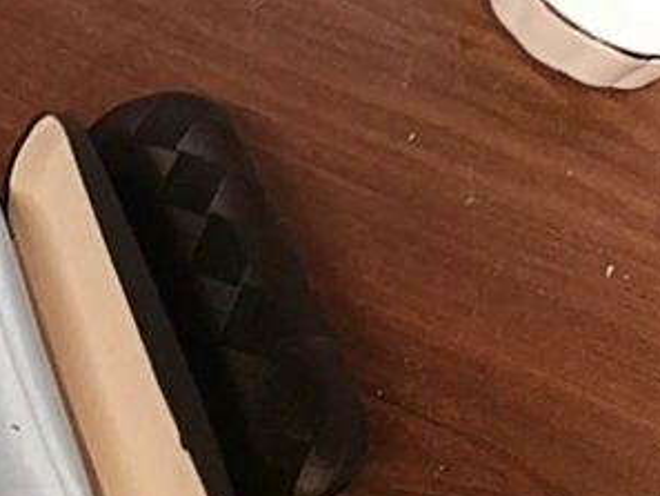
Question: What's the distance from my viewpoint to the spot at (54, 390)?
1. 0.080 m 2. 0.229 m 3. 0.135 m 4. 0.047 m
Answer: 2

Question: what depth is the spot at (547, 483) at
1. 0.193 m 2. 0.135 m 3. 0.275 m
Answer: 3

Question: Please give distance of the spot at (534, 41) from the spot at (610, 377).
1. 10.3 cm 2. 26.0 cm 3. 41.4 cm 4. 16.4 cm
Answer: 4

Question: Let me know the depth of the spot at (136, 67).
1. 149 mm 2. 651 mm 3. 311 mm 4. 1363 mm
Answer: 3

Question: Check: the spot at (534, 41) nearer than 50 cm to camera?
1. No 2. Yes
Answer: 2

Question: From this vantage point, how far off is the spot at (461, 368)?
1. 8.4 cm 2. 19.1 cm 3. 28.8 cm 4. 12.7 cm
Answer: 3

